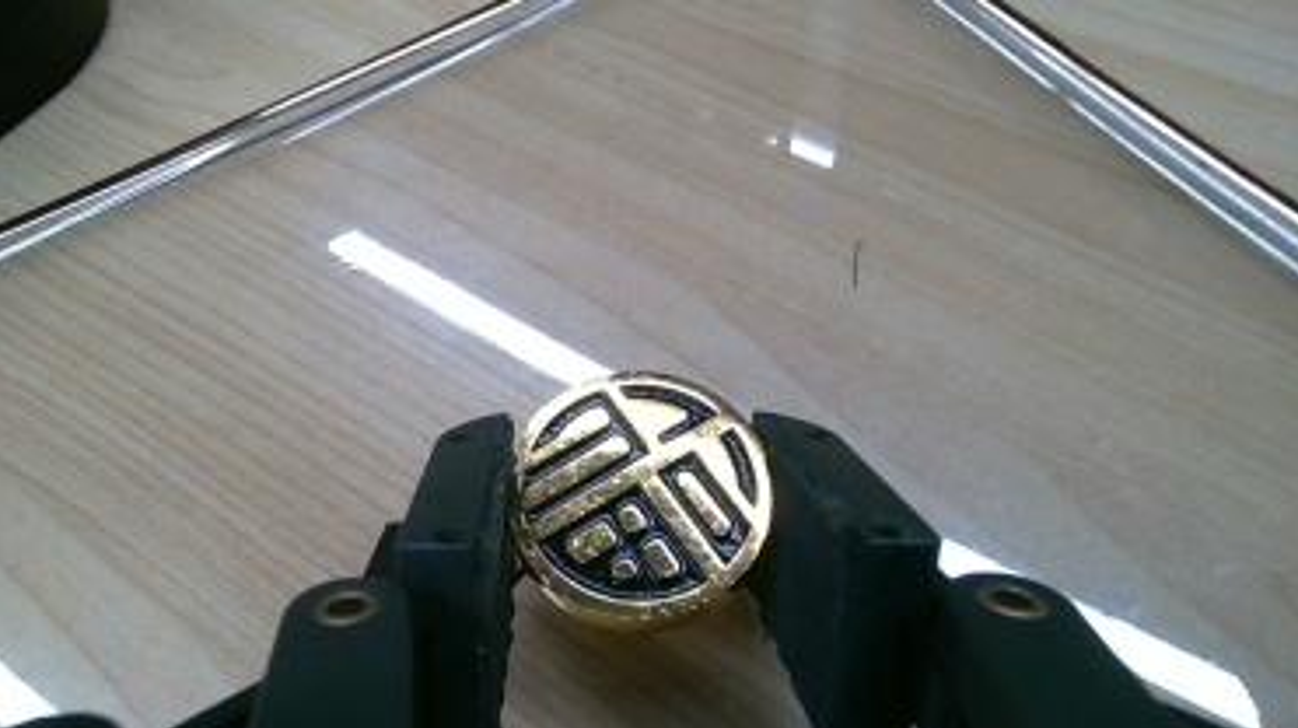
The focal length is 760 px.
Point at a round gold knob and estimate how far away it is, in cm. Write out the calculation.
Location: (642, 491)
Edges: (640, 376), (640, 624)
Span in the image = 624 - 376 = 248 px
True span ≈ 3.0 cm
Distance from the camera = focal length * true span / span in the image = 760 * 3.0 / 248 = 9.2 cm
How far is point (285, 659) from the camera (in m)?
0.061
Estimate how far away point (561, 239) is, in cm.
14.8
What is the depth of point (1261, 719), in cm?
10.3
